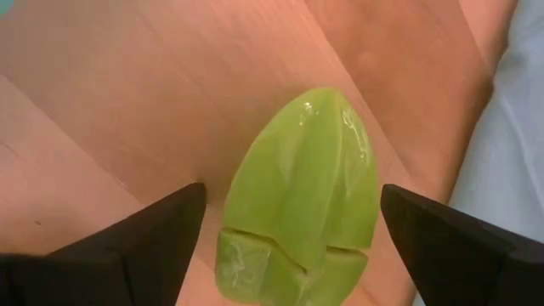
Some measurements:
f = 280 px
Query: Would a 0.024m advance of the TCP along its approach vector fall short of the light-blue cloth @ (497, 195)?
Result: no
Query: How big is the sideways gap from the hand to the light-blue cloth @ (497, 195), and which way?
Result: right 9.1cm
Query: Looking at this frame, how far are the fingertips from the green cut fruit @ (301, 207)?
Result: ~2.8cm
